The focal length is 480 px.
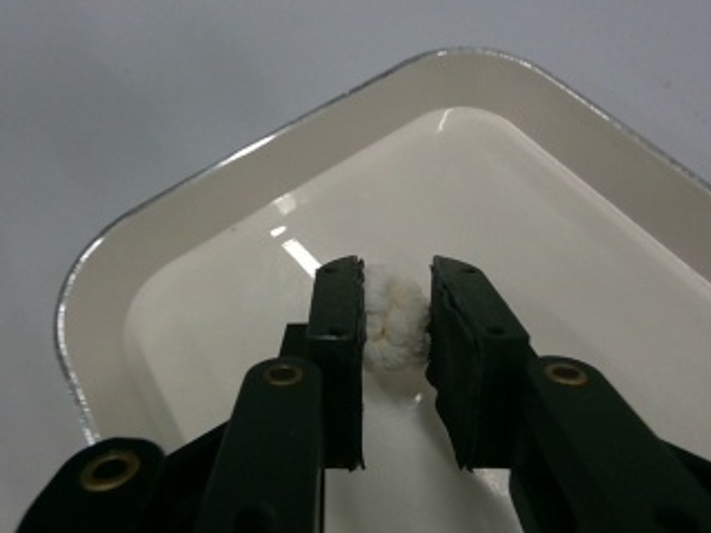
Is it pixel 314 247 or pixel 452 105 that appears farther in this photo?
pixel 452 105

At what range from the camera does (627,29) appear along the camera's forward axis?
17.5cm

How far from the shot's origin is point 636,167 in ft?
0.418

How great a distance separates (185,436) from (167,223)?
56 mm

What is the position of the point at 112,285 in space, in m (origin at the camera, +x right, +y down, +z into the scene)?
(-0.063, 0.005, 0.125)

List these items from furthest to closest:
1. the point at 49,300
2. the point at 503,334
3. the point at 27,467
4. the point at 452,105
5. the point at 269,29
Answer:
the point at 269,29 > the point at 452,105 > the point at 49,300 > the point at 27,467 > the point at 503,334

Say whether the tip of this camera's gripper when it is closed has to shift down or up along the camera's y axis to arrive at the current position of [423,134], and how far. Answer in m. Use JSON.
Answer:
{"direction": "up", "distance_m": 0.049}

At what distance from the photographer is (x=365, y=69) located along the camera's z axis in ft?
0.569

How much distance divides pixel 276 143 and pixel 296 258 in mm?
33

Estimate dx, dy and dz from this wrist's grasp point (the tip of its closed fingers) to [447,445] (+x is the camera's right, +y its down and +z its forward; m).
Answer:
(0.012, 0.033, -0.005)

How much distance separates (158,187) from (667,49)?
180 mm

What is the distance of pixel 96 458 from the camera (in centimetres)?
5.7

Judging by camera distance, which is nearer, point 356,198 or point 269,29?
point 356,198

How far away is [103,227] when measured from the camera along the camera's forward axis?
14.6cm

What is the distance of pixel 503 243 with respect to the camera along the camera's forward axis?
13.2 cm

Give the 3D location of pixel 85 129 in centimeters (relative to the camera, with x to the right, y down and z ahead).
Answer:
(-9.4, -4.8, 16.8)

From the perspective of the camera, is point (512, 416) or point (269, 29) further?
point (269, 29)

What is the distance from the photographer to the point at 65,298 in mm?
115

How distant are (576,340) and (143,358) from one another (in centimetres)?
10.8

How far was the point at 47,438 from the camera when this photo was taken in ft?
0.381

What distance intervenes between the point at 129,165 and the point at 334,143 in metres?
0.069

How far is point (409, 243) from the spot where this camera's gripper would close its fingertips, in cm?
2.6

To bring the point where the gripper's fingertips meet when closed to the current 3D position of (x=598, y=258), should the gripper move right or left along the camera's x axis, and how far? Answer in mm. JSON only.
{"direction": "right", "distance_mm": 56}

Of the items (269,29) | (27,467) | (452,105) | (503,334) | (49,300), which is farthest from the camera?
(269,29)

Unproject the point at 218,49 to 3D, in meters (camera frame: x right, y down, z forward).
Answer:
(-0.052, -0.083, 0.184)

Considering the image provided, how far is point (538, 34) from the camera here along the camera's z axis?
0.579 feet
